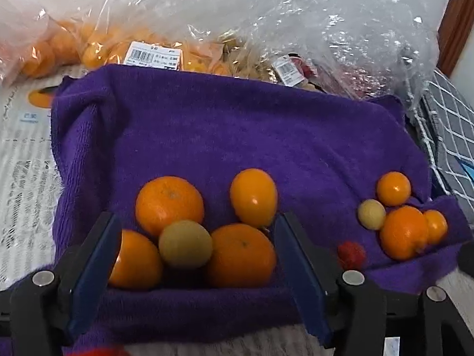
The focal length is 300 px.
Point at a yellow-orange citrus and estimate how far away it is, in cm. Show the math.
Pixel: (253, 196)
Endpoints: (230, 188), (278, 206)
Span in the image = √((278 − 230)² + (206 − 188)²) = 51 px
Real span ≈ 3.4 cm
Depth = focal length × real span / span in the image = 300 × 3.4 / 51 = 20.0 cm
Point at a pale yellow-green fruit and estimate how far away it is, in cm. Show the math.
Pixel: (186, 243)
Endpoints: (157, 244), (212, 244)
Span in the image = 212 − 157 = 55 px
Real span ≈ 2.8 cm
Depth = focal length × real span / span in the image = 300 × 2.8 / 55 = 15.3 cm
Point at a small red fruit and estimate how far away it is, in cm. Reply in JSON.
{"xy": [351, 255], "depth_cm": 17.4}
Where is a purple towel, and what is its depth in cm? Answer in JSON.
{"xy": [228, 134], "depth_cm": 27.5}
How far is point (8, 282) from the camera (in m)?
0.135
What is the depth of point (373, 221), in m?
0.206
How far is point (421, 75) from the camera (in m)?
0.320
